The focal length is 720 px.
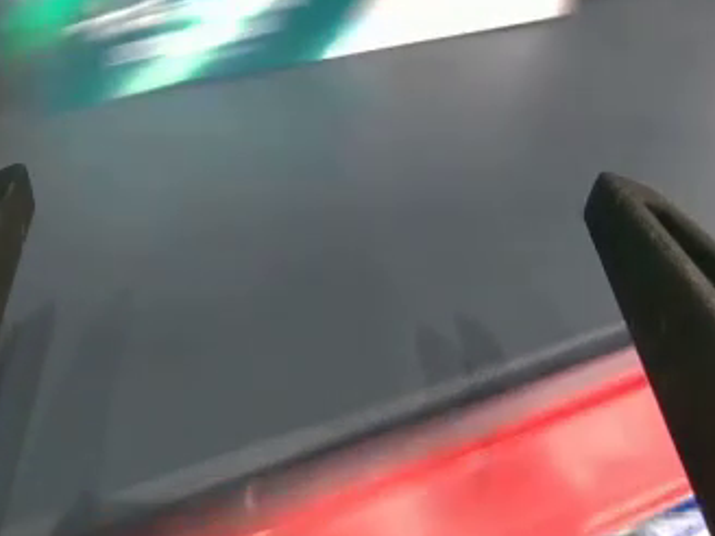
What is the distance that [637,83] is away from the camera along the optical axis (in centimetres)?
31.9

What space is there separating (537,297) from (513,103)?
100mm

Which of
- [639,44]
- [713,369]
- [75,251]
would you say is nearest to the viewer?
[713,369]

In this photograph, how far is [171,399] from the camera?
0.183m

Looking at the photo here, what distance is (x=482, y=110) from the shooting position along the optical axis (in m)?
0.291

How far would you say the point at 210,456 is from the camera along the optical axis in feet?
0.593

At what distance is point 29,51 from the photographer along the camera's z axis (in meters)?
0.243

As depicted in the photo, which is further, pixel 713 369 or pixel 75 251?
pixel 75 251

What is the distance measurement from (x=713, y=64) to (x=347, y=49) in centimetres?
16.4

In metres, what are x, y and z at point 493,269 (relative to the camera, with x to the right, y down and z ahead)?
(0.042, 0.000, 0.236)

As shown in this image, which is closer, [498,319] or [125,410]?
[125,410]

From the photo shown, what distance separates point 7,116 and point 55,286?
0.300ft

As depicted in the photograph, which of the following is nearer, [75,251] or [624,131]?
[75,251]

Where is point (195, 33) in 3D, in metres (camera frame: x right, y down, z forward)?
(-0.062, -0.090, 0.266)

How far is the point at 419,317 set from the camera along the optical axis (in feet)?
0.718

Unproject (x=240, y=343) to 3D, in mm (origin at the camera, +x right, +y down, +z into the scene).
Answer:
(-33, 21, 197)

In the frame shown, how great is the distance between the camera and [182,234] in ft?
0.725

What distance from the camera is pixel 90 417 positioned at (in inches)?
6.90

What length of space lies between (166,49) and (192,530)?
0.176 meters

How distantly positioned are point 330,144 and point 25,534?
16.3 centimetres

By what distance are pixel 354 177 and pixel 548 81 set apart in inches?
4.30

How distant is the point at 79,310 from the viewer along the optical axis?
0.645ft

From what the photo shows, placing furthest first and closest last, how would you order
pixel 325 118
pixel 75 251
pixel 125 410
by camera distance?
pixel 325 118, pixel 75 251, pixel 125 410
